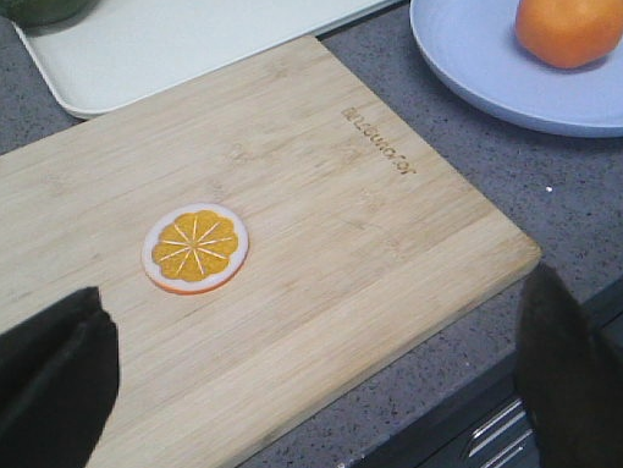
The camera is separated from the surface at <77, 466> by 9.3 centimeters.
Of the surface at <71, 461> and the surface at <474, 55>, the one sitting further away is the surface at <474, 55>.
Of the surface at <6, 265> and the surface at <527, 364>, the one farther from the camera is the surface at <6, 265>.
The depth of the surface at <477, 334> is 31.2 centimeters.
